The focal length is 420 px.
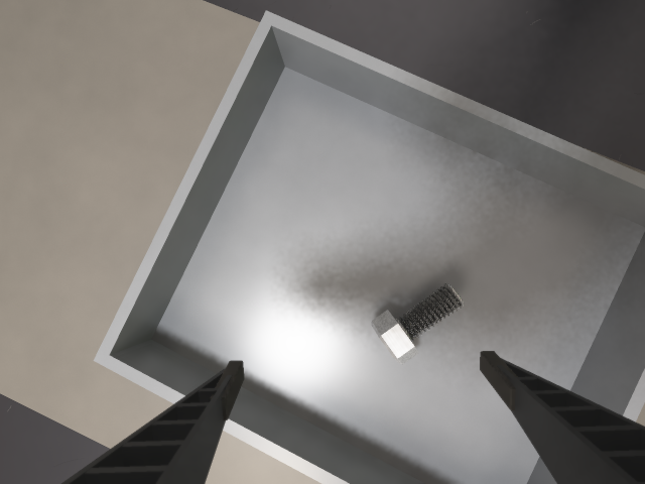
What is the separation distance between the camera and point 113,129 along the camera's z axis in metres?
0.327

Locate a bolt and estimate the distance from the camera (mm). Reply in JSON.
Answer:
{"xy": [415, 322], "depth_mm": 279}

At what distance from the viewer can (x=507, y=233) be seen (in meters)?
0.299

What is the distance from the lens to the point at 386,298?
30.2 cm

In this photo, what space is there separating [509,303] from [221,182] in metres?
0.224

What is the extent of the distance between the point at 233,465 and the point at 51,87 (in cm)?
32.6

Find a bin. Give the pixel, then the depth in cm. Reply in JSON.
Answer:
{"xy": [366, 230], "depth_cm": 30.6}

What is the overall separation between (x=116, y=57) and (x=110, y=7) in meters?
0.042

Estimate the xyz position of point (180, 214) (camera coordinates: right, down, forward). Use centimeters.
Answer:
(-9.0, -1.8, 26.3)

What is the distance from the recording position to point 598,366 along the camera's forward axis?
274 mm

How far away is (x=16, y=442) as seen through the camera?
0.319 meters

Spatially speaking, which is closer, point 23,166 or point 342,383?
point 342,383

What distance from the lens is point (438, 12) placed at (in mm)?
315

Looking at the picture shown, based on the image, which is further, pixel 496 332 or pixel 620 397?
pixel 496 332

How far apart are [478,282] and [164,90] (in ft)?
0.917

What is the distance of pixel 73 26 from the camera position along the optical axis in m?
0.334

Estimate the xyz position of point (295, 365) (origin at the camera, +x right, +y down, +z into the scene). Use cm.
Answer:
(-2.0, 9.0, 30.4)

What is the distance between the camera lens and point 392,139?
0.308m
